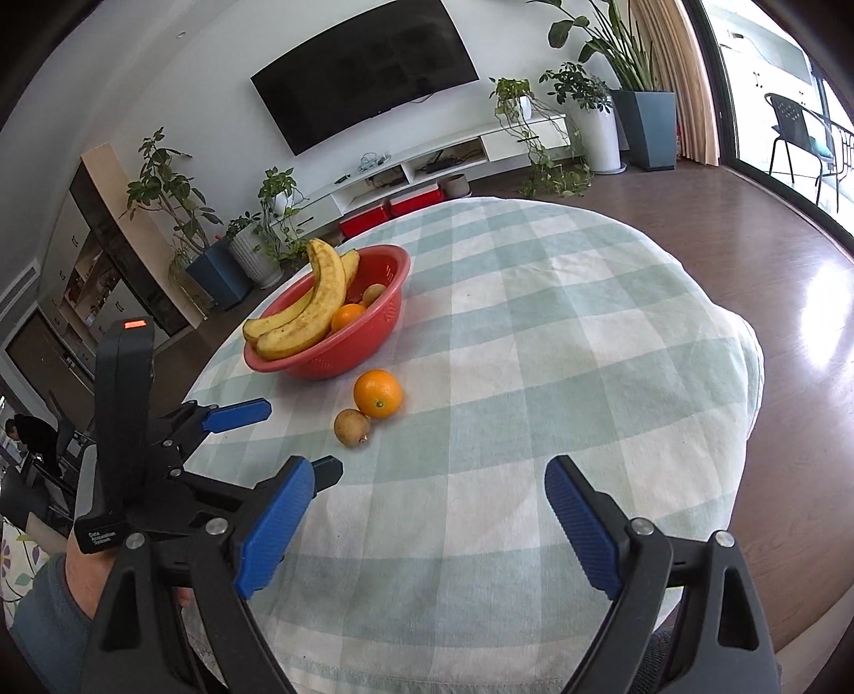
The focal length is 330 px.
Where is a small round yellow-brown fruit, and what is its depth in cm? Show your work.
Location: (351, 427)
Edges: (334, 424), (369, 432)
Size in the image = sqrt((369 - 334)^2 + (432 - 424)^2) = 36 px
Physical size: about 2.7 cm
Depth = focal length * physical size / size in the image = 330 * 2.7 / 36 = 24.8 cm
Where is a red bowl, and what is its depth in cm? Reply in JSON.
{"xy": [357, 340], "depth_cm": 27.2}
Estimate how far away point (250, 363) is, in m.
0.273
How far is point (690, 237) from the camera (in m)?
0.945
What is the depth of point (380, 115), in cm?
165.3
